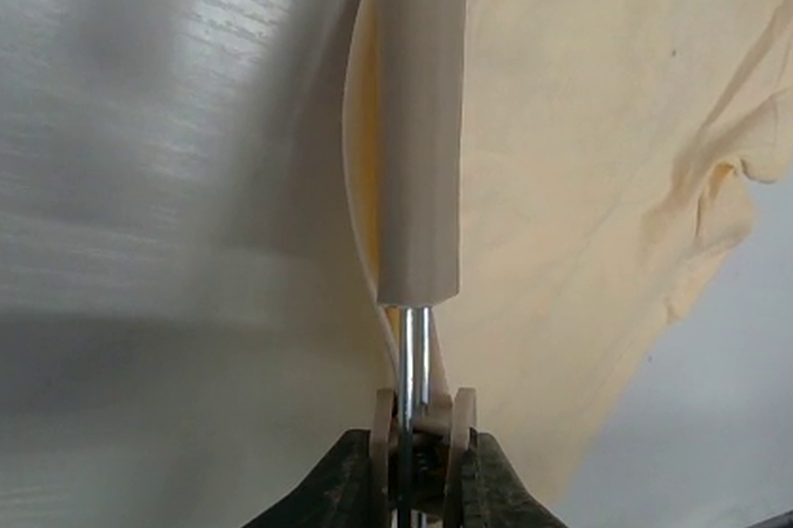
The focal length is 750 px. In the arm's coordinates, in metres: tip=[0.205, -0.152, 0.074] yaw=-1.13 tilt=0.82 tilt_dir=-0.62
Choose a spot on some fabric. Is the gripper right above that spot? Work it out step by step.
Fabric: pixel (643, 27)
Spot straight below the gripper: (419, 442)
Gap right in the picture ≈ 0.167 m
Gap up in the picture ≈ 0.061 m
Picture right, in the arm's axes = (cos(yaw), sin(yaw)) = (cos(-1.13), sin(-1.13)) = (0.427, -0.904)
Picture up, in the arm's axes = (-sin(yaw), cos(yaw)) = (0.904, 0.427)
Move = gap right × picture right + gap up × picture up = 0.167 × (0.427, -0.904) + 0.061 × (0.904, 0.427) = (0.126, -0.125) m
New position = tip + move = (0.205, -0.152) + (0.126, -0.125) = (0.331, -0.277) m
Distance to move = √(0.126² + (-0.125)²) = 0.177 m
Lined up (within 0.02 m)? 0.177 ≥ 0.02, so no
